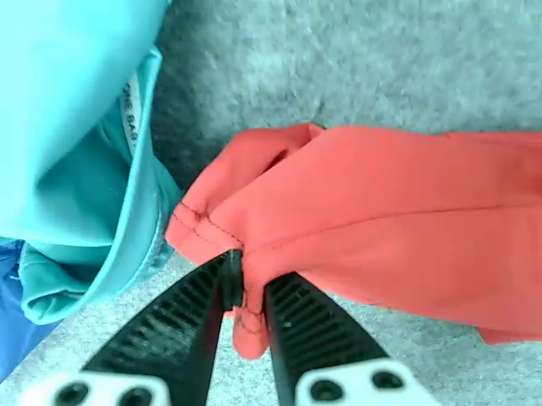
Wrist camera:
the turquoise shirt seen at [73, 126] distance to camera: 13.1 centimetres
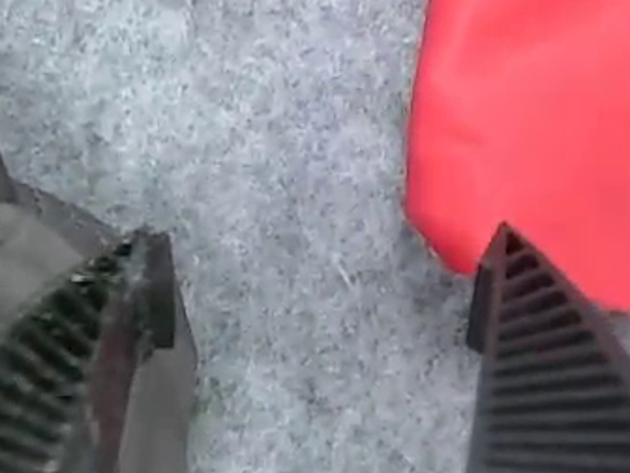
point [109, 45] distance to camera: 16.5 centimetres
